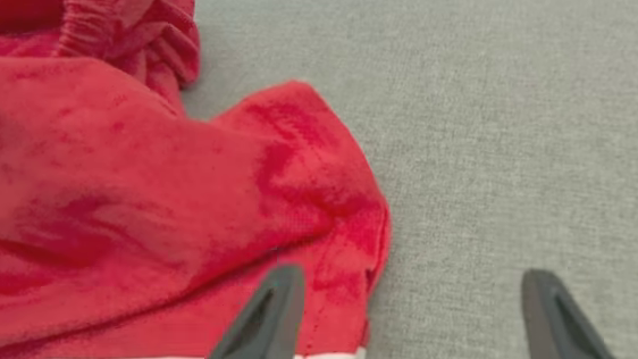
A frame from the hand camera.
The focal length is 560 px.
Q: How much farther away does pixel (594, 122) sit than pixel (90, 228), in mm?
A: roughly 47 mm
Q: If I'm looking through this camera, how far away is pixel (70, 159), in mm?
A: roughly 152 mm
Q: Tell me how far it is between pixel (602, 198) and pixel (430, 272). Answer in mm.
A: roughly 66 mm
